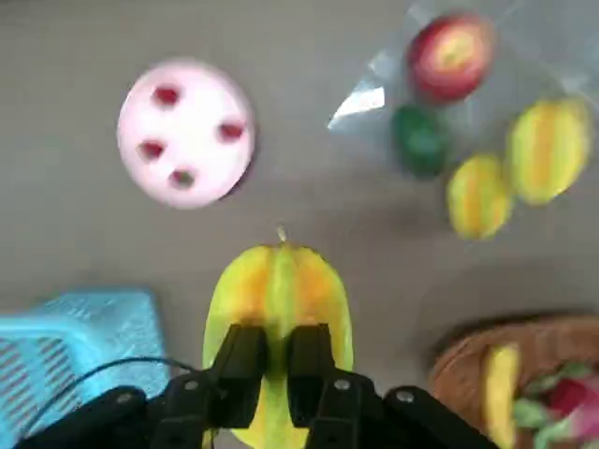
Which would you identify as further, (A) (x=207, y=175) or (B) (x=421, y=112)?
(A) (x=207, y=175)

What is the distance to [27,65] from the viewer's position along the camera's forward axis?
1.781 feet

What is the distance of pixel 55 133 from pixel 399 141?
1.723 feet

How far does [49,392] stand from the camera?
60.7 centimetres

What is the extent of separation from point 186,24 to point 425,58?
1.132 ft

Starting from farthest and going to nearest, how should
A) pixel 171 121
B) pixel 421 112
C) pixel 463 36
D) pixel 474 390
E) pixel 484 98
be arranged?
pixel 474 390, pixel 171 121, pixel 484 98, pixel 421 112, pixel 463 36

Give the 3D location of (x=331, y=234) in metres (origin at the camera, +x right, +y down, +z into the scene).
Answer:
(0.046, 0.009, 0.565)

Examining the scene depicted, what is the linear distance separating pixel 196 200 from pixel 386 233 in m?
0.296

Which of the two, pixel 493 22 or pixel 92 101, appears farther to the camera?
pixel 92 101

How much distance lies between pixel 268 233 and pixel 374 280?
18.5 cm

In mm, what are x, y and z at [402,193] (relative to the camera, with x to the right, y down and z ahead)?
(149, -52, 536)

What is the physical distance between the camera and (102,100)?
545mm

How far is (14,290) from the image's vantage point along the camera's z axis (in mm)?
654

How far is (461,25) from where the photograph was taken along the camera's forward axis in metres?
0.334

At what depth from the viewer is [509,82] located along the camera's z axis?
48.2cm

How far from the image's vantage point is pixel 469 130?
50.3 cm

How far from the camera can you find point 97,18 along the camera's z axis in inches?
20.23

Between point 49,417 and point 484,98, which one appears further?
point 49,417

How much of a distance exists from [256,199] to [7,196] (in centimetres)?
42.8

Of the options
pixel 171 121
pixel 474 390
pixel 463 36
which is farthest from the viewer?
pixel 474 390

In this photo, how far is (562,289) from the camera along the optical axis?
549mm

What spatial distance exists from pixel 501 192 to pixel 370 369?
1.190 ft

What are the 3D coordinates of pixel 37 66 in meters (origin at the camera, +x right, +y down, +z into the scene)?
(-0.399, -0.244, 0.542)
